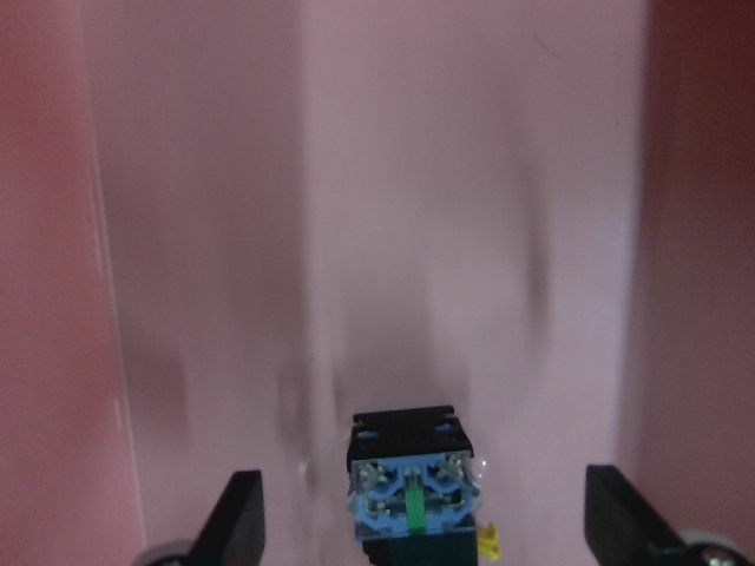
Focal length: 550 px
Tell the distance of the fingers tips to the button located at column 412, row 495. Report lengths in cm. Digits only.
1.2

